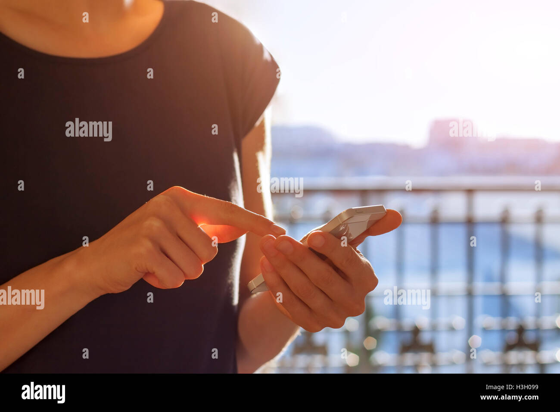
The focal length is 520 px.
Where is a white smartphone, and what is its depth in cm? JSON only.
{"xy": [337, 229], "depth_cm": 38.7}
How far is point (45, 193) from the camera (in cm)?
43.0
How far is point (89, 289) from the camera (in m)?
0.392
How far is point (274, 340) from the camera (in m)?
0.507
